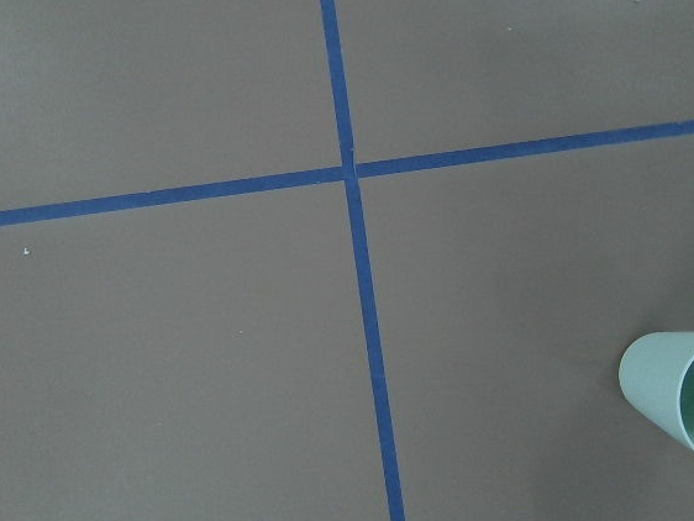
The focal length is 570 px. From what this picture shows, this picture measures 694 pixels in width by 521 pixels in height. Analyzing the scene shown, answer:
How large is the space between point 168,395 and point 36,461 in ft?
0.325

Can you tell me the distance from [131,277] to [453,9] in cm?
28.8

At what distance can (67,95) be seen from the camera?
1.256 ft

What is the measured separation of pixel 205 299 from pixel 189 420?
0.271 ft

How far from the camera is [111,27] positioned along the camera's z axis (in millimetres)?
384

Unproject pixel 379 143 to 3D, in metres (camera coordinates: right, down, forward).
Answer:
(0.022, -0.080, 0.394)

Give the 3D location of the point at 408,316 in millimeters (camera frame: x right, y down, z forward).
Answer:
(42, 39, 395)

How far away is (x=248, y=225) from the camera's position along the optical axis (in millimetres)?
389

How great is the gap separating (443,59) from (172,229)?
0.220 meters

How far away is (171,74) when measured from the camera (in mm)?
386

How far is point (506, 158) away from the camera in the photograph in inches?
15.70

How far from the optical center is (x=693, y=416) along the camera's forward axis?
15.11 inches

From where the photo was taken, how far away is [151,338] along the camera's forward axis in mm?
386

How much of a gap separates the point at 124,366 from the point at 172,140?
157 millimetres

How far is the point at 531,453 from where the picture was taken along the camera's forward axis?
1.312 ft

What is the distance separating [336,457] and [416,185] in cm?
19.4

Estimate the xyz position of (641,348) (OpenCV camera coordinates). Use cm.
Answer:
(19.2, 5.8, 38.0)

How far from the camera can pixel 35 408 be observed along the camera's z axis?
38.2 cm
